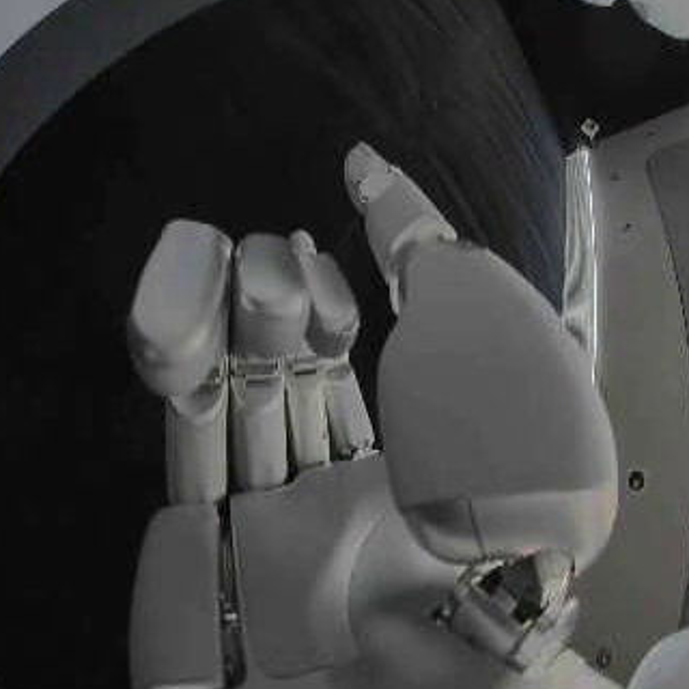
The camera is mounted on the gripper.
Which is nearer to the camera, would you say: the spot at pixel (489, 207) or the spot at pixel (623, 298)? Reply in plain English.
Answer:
The spot at pixel (489, 207).
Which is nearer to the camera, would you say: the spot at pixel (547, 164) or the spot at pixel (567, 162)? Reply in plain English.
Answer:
The spot at pixel (547, 164).
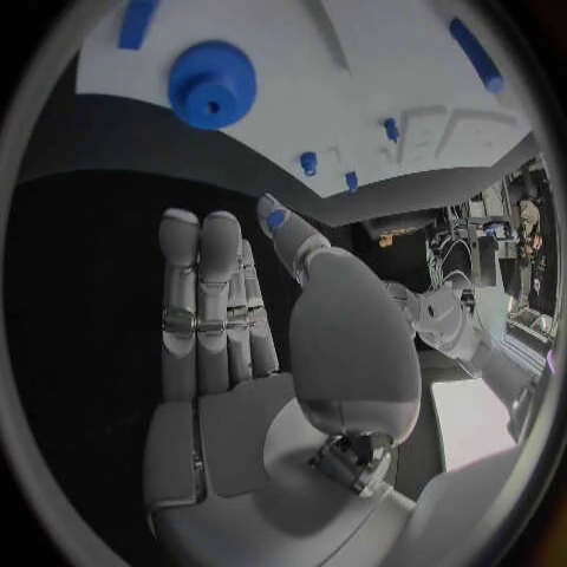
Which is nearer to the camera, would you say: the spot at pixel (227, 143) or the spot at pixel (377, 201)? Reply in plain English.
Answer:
The spot at pixel (227, 143).
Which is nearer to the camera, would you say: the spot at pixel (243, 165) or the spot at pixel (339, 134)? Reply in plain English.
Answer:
The spot at pixel (339, 134).
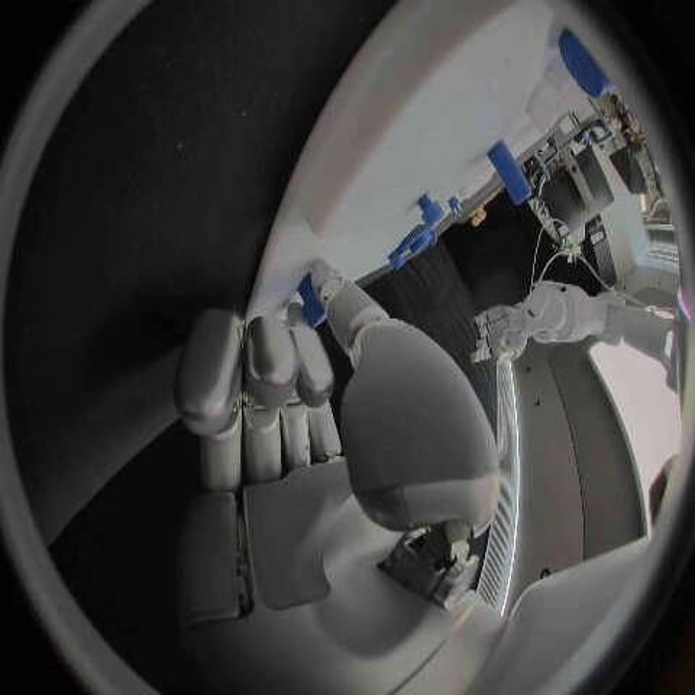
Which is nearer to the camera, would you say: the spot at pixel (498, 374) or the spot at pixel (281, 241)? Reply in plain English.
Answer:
The spot at pixel (281, 241).
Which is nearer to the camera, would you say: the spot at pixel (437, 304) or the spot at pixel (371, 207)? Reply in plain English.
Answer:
The spot at pixel (371, 207).
